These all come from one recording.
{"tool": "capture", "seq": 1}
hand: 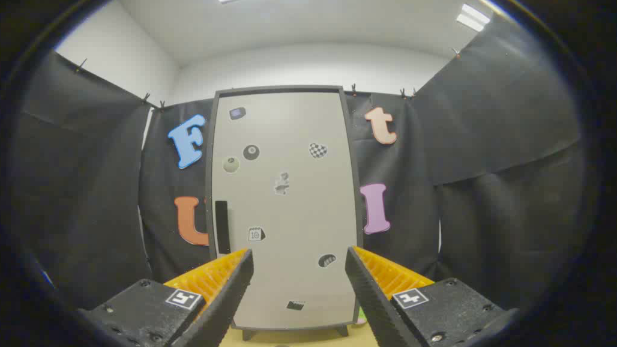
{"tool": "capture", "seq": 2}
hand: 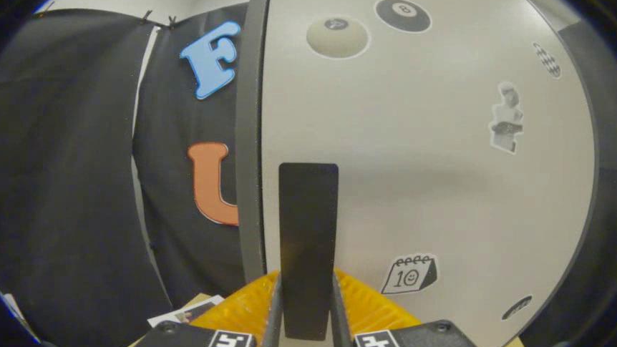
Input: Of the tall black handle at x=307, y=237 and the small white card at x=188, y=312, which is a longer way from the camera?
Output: The small white card
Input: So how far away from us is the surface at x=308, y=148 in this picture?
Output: 15.2 cm
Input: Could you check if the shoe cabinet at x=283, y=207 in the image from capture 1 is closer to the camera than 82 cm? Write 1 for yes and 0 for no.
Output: 1
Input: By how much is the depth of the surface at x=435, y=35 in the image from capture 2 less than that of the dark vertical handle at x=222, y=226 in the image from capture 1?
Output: 29.6 cm
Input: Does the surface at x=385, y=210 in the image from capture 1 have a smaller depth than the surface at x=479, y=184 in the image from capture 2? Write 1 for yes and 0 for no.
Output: 0
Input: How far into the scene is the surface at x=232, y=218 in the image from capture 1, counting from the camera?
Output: 43.4 cm
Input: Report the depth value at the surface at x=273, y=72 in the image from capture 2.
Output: 15.2 cm
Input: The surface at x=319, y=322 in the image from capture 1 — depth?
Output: 41.2 cm
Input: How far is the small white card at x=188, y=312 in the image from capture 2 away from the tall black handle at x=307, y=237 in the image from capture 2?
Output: 60.6 cm
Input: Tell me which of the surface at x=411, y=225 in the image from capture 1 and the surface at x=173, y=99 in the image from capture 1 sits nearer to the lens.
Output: The surface at x=411, y=225 in the image from capture 1
